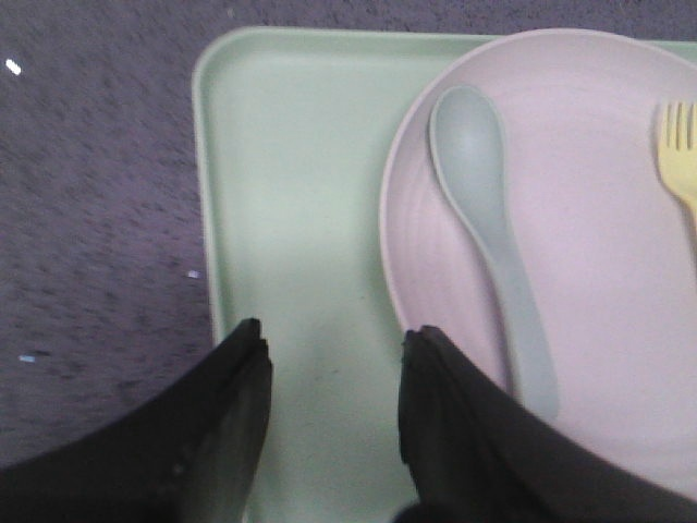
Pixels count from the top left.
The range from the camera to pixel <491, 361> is 22cm.
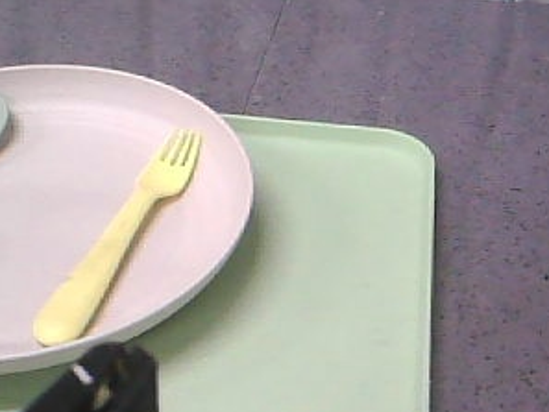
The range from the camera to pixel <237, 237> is 44cm.
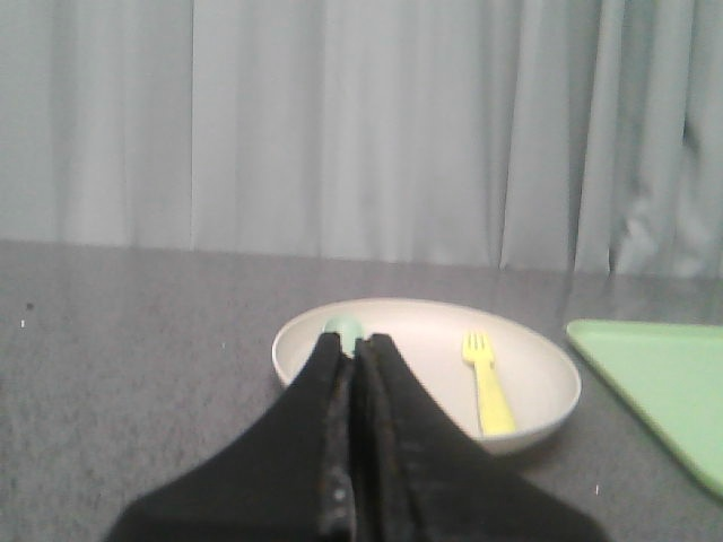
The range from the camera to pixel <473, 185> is 77cm.
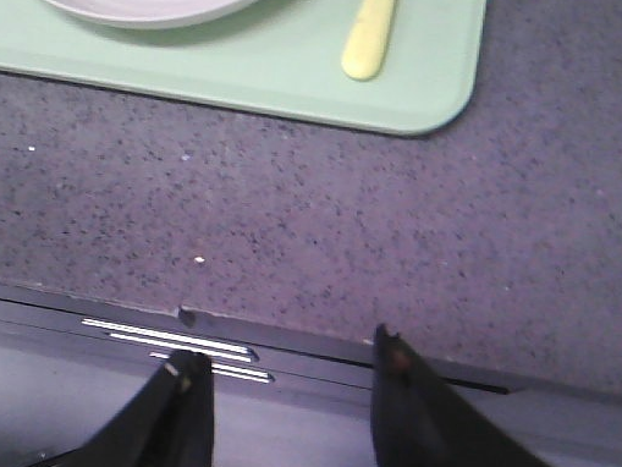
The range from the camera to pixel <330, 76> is 34cm.
